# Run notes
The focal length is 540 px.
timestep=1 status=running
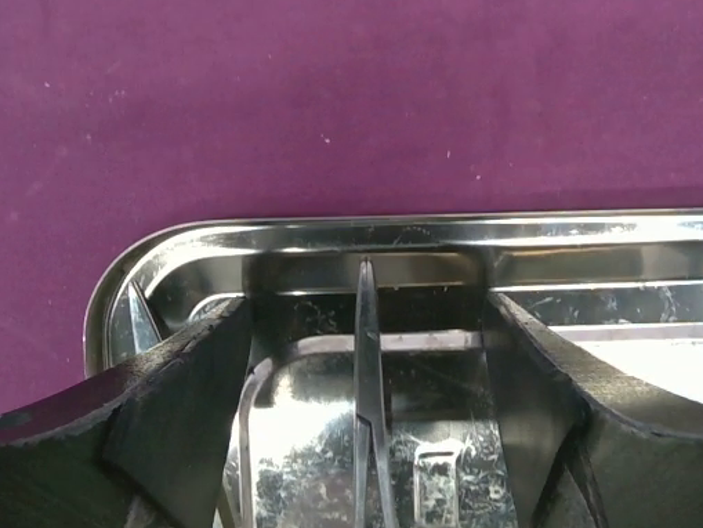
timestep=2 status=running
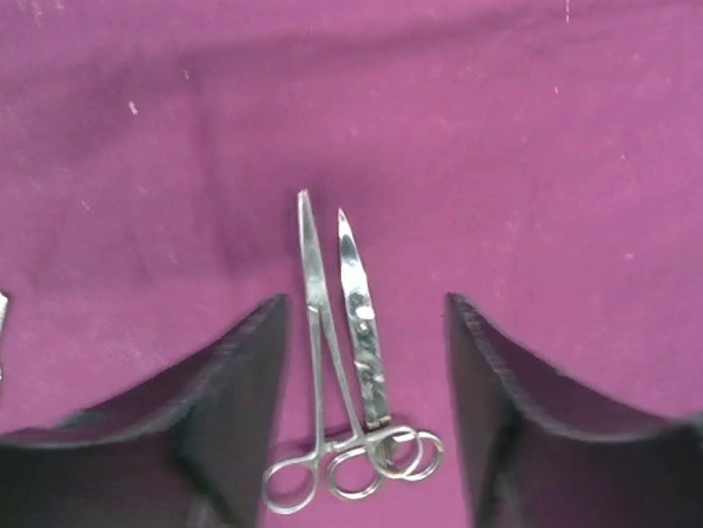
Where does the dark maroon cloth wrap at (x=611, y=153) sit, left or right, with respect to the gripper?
right
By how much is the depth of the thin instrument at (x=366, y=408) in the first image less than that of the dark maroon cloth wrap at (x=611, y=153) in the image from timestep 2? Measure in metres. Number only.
0.071
